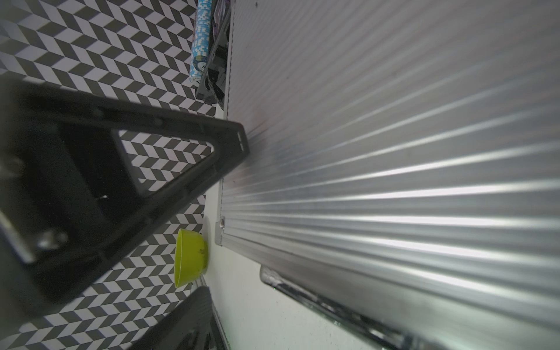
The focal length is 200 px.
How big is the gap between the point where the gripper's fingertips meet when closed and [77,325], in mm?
625

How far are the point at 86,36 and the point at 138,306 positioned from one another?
58.3 cm

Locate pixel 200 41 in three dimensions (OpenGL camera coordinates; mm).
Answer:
(-154, 235, -356)

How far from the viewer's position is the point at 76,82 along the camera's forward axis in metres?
0.41

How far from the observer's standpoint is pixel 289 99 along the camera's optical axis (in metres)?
0.09

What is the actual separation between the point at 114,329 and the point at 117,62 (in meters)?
0.58

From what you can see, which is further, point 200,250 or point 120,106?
point 200,250

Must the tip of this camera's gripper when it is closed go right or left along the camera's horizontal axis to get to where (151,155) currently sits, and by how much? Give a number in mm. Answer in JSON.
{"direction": "left", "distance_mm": 340}

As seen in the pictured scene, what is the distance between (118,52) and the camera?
43.9 cm

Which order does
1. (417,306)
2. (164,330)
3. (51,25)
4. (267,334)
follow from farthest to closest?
(51,25), (267,334), (164,330), (417,306)

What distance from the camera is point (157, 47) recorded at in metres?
0.48

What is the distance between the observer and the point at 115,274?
0.46 metres

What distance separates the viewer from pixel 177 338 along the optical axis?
0.245ft

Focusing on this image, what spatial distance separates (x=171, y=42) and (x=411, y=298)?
0.65 meters

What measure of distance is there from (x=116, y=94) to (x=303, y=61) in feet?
1.79

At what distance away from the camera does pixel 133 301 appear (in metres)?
0.48

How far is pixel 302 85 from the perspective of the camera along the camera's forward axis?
8.1 centimetres

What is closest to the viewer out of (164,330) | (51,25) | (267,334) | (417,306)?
(417,306)

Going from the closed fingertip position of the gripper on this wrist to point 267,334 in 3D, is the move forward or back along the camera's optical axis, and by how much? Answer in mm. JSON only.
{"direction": "forward", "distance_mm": 110}

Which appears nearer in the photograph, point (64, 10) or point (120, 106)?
point (120, 106)

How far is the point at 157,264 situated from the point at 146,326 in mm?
157

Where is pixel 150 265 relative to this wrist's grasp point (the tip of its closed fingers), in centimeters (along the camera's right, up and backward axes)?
(-34.5, -15.0, -40.0)

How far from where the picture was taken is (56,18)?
0.38 meters

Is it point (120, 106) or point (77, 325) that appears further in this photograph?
point (77, 325)

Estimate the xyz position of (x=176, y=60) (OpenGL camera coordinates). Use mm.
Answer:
(-281, 289, -506)

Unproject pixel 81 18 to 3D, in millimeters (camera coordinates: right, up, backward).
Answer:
(-417, 308, -400)

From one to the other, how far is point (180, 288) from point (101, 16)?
2.045 ft
